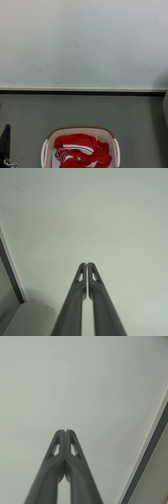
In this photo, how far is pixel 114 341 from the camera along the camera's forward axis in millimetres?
506

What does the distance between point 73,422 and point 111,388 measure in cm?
19.5

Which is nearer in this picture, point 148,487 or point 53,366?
point 53,366

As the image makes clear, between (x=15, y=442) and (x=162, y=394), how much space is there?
0.61m

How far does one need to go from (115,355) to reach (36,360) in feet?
0.85

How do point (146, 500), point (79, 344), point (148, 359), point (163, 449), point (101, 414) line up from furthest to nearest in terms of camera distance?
point (146, 500) > point (163, 449) > point (101, 414) > point (148, 359) > point (79, 344)

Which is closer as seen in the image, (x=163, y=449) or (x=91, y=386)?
(x=91, y=386)

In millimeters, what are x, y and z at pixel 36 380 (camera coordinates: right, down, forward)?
(-162, -136, 526)

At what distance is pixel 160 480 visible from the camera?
71.2 centimetres

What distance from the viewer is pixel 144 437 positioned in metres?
0.73

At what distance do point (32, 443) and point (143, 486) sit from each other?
1.898ft

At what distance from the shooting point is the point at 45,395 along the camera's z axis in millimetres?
557

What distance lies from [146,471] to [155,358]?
1.719 ft

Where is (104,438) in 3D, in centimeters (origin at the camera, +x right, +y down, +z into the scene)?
(8.4, 8.0, 69.8)

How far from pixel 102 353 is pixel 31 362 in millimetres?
232

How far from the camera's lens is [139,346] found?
0.53 metres

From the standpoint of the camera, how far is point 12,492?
78.7cm

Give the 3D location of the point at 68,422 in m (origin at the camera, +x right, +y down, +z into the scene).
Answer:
(-0.065, 0.010, 0.629)

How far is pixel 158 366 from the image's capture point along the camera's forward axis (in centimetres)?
57.5

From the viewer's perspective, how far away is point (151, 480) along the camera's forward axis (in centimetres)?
77.3

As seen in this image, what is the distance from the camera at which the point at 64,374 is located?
1.743ft

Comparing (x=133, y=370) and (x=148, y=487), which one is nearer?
(x=133, y=370)

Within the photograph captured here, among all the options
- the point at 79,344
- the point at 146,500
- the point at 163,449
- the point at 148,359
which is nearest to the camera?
the point at 79,344
